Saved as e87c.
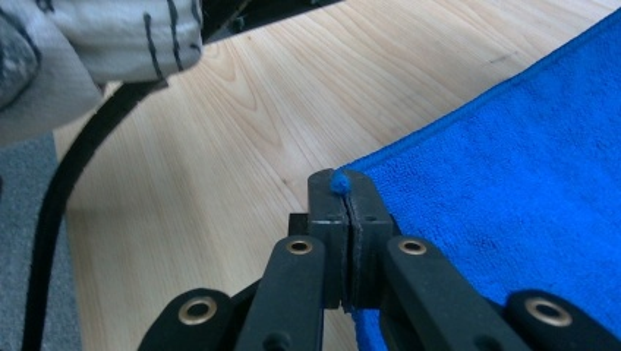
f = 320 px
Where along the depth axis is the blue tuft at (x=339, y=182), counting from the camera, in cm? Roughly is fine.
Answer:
10
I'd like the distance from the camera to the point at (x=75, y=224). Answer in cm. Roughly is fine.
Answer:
18
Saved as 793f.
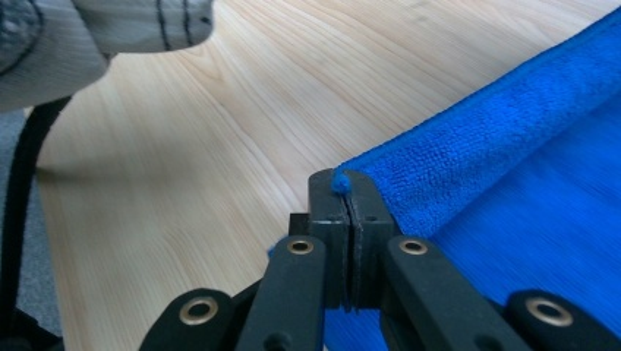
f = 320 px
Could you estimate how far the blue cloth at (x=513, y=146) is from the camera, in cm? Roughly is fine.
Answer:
15
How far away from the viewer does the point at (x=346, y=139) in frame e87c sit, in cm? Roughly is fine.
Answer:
21
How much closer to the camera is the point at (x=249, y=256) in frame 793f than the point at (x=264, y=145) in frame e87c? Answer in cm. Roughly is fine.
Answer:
5
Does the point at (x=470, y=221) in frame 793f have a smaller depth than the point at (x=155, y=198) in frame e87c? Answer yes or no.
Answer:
yes
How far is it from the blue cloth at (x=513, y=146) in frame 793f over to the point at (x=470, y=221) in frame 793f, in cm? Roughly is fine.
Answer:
4
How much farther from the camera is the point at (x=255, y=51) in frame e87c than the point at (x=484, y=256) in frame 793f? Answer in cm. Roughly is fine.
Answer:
13
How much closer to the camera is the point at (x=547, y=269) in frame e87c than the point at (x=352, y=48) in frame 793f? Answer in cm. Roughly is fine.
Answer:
11
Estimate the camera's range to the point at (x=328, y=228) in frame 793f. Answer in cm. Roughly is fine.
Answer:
8
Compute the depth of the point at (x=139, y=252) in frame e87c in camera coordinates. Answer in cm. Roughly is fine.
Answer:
16
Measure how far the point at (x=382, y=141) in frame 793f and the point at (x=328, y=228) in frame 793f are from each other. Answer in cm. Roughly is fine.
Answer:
12
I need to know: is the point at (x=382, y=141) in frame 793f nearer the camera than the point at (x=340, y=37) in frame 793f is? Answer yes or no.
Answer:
yes
